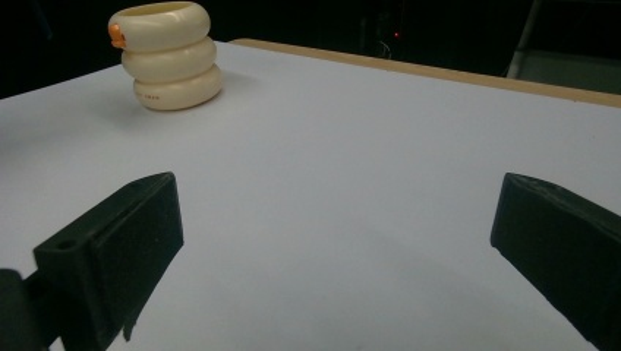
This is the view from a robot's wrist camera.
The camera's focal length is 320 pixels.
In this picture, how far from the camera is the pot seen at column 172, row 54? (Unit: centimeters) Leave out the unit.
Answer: 32.1
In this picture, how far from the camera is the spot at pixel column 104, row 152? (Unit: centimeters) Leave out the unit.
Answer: 29.5
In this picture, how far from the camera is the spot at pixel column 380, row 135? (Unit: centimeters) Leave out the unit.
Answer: 28.6
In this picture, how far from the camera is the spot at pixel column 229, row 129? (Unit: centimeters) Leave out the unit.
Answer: 31.6
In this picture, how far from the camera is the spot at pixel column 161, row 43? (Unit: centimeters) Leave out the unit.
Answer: 31.1
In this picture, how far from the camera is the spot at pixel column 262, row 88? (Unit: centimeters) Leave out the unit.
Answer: 39.3
